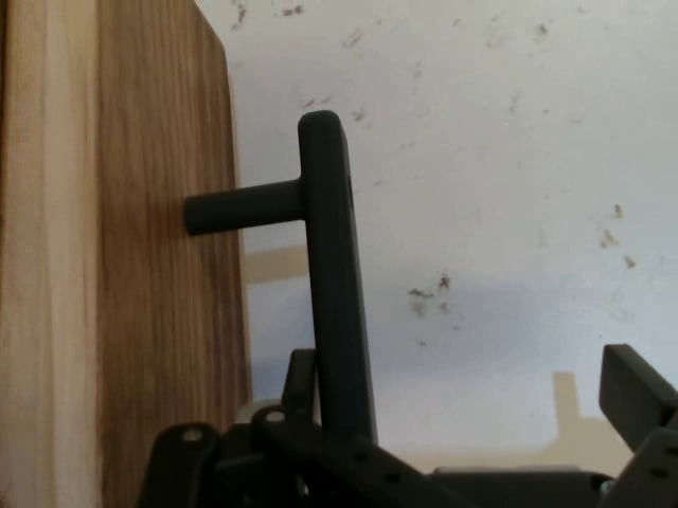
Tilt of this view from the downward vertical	19 degrees
